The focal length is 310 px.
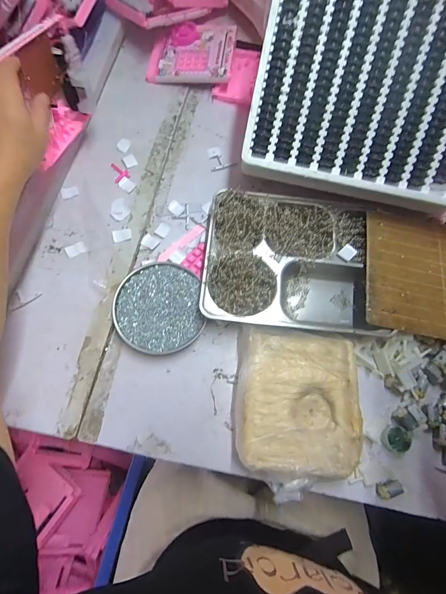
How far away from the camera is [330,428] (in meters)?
0.409

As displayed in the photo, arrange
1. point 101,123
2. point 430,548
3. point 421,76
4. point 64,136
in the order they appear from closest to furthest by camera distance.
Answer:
point 421,76 → point 64,136 → point 101,123 → point 430,548

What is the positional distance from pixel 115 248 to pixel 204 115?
0.321 metres

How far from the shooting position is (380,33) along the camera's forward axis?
39.9cm

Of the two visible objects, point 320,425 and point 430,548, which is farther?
point 430,548

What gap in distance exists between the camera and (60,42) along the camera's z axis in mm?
421

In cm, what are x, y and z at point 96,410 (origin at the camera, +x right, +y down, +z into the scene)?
(-17.4, 15.6, 42.3)

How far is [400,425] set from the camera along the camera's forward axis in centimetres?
42.6

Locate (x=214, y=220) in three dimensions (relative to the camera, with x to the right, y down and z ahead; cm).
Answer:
(-1.2, -11.9, 47.8)

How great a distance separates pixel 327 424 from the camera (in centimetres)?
41.5

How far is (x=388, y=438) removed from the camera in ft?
1.366

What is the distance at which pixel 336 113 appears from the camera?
430 mm

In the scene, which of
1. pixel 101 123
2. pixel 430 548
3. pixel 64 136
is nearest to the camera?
pixel 64 136

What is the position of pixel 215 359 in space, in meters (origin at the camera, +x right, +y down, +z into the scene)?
(-0.011, 0.092, 0.451)

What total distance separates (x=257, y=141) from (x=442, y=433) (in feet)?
1.591

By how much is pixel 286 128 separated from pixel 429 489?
1.745 ft

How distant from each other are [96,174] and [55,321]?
0.262 meters

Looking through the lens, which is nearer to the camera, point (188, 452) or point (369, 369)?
point (188, 452)

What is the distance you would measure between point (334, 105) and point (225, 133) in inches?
8.53

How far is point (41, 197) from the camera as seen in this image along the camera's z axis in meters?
0.485

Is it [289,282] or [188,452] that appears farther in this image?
[289,282]

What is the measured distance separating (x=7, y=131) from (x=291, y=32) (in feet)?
1.224

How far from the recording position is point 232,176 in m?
0.550
